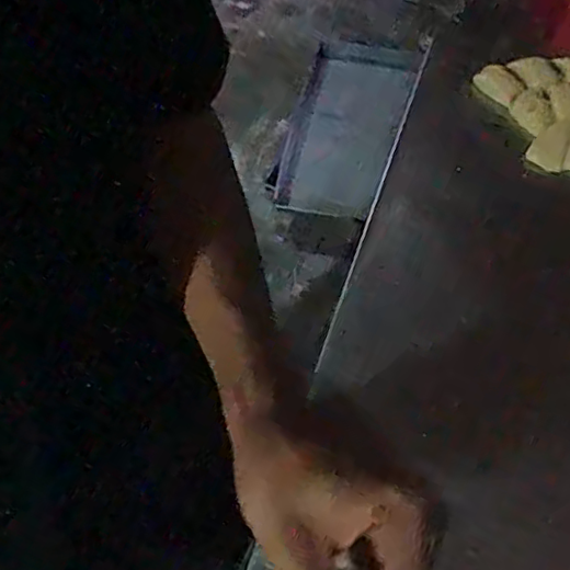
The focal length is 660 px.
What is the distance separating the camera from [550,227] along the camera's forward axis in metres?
0.617

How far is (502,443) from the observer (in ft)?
1.863

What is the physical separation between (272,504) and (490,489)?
0.340 meters

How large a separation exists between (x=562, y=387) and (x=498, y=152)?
0.228 m

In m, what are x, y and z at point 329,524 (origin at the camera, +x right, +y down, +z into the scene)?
(0.019, 0.099, 0.278)

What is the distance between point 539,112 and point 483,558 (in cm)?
40.1

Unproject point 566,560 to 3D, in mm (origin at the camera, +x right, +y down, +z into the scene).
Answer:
(225, 220, 528)

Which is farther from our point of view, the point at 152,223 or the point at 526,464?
the point at 526,464

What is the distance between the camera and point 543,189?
2.019 ft

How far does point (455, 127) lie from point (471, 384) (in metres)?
0.250

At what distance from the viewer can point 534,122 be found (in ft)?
1.997

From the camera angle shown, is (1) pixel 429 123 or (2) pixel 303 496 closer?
(2) pixel 303 496

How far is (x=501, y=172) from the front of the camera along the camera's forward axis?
2.071 ft

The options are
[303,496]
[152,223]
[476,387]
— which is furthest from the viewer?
[476,387]

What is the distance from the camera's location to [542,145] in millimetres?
606

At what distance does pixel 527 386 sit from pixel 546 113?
254 mm

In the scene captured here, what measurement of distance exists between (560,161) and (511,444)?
0.261 m

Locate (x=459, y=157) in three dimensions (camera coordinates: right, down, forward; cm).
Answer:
(17.4, -12.7, 64.7)

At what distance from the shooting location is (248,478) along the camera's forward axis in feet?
0.980

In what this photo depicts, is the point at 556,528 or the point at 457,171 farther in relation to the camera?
the point at 457,171

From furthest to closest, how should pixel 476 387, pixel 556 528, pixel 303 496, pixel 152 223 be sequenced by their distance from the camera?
pixel 476 387 > pixel 556 528 > pixel 152 223 > pixel 303 496

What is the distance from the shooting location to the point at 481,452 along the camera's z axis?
1.889 feet

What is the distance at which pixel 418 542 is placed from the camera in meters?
0.269
